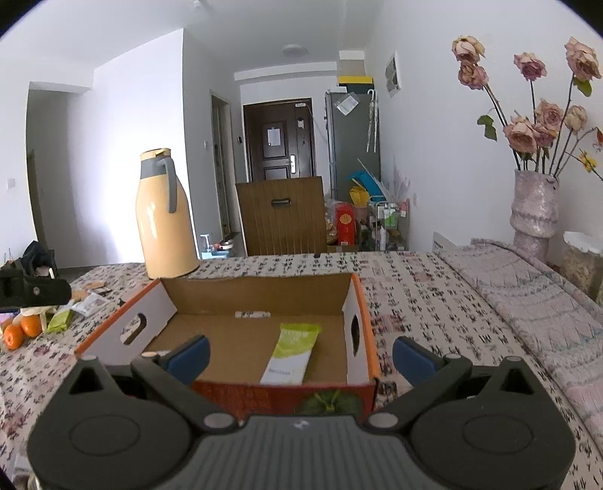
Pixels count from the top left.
**Along the viewing direction, how far away is the spot at <256, 175>? Answer in a sentence.**
The depth of the spot at <256, 175> is 4.6 m.

**Along the viewing direction, how far away is the spot at <175, 193>? Answer in a sentence.**
The depth of the spot at <175, 193> is 0.6 m.

**Along the viewing direction, how far away is the spot at <92, 154>? Answer in a sentence.**
The depth of the spot at <92, 154> is 2.4 m.

**Along the viewing direction, how far away is the spot at <97, 118>? Answer in a sentence.**
The depth of the spot at <97, 118> is 2.3 m.

**Along the viewing direction, how far away is the spot at <257, 90>? Answer in a sentence.**
The depth of the spot at <257, 90> is 4.0 m.

